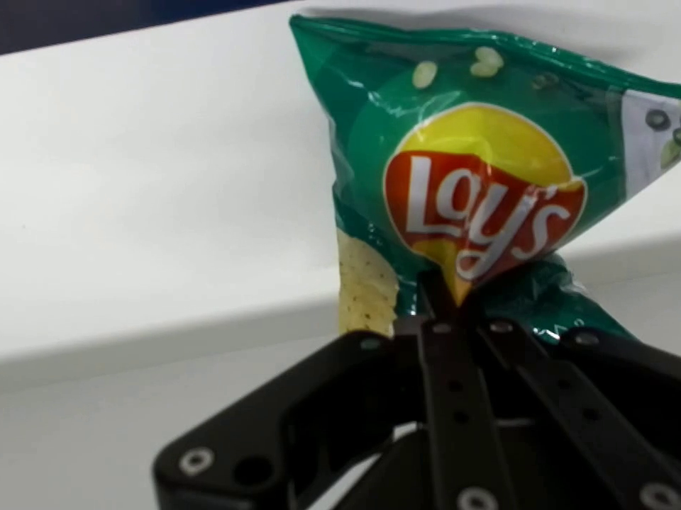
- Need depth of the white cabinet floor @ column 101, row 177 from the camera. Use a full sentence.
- The camera is separated from the white cabinet floor @ column 101, row 177 by 21.9 centimeters.
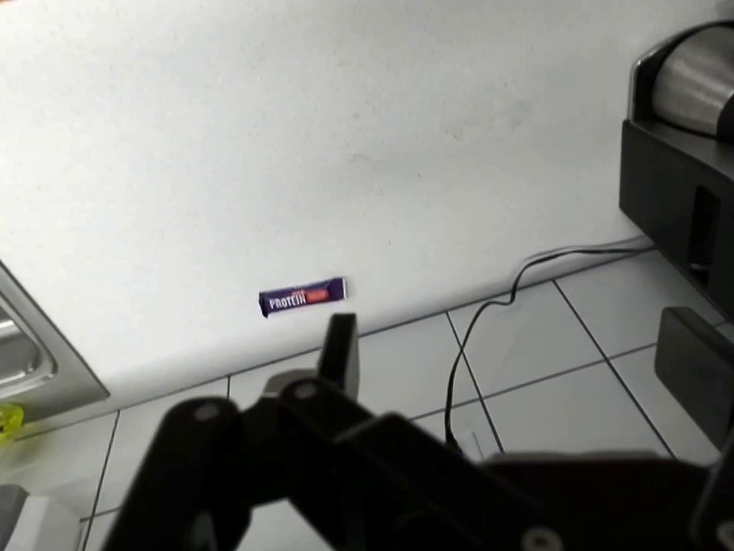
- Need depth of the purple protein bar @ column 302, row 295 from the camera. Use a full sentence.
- The camera is separated from the purple protein bar @ column 302, row 295 by 93.8 centimeters.
